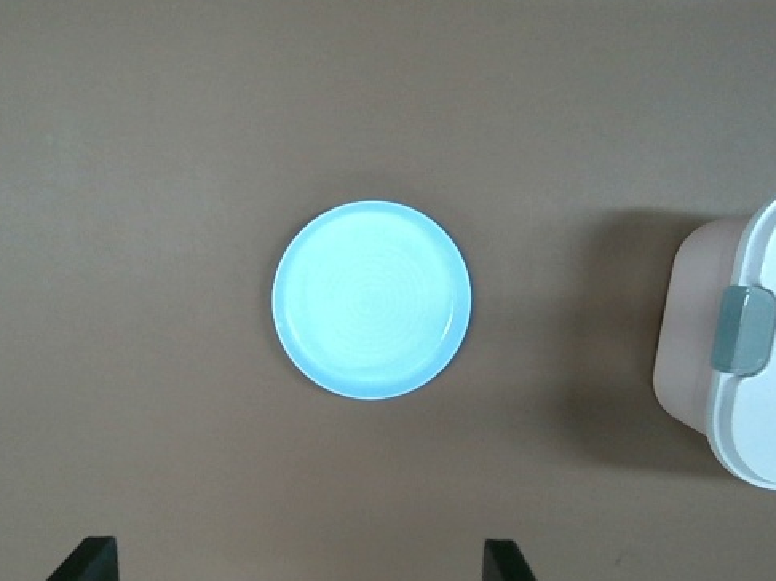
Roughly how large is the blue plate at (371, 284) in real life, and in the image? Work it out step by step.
Real size ≈ 18.5 cm
Edges: (372, 201), (372, 398)
Size in pixels = 398 - 201 = 197 px
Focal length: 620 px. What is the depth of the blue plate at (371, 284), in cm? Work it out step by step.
Depth = focal length * real size / size in pixels = 620 * 18.5 / 197 = 58.2 cm
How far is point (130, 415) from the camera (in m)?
0.606
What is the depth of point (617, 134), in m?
0.583
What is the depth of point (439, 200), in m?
0.587
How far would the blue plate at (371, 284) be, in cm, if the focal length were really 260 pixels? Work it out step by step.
Depth = focal length * real size / size in pixels = 260 * 18.5 / 197 = 24.4 cm
